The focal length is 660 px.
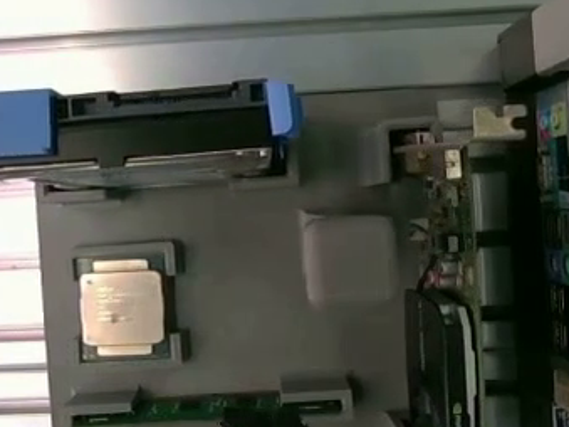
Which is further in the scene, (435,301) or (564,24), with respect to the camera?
(435,301)

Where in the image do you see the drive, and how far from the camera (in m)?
(116, 131), 0.203 m

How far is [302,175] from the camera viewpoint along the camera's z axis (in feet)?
1.159

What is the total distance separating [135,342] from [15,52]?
0.173m

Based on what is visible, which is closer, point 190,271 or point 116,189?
point 116,189

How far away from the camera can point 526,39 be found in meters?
0.315

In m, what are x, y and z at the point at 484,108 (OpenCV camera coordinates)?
(0.070, -0.037, 0.236)

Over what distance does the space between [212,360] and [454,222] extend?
14.6cm

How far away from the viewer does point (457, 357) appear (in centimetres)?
28.3

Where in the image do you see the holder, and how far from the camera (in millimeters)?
[249, 281], 353 millimeters

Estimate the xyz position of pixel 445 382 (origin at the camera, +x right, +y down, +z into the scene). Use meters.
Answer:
(0.067, 0.070, 0.284)

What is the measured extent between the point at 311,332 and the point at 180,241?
0.084 metres

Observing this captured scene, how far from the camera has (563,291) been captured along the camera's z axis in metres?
0.330

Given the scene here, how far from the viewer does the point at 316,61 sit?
0.359 metres

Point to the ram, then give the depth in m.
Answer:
(183, 411), 0.337 m

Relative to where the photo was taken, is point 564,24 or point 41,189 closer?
point 564,24

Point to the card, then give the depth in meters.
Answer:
(445, 399), 0.285 meters

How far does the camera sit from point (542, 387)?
0.349 metres

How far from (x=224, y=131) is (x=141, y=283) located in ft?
0.512

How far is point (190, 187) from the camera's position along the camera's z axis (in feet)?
1.148

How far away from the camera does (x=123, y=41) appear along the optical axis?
1.172ft

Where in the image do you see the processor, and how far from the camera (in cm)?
(128, 310), 33.7 cm
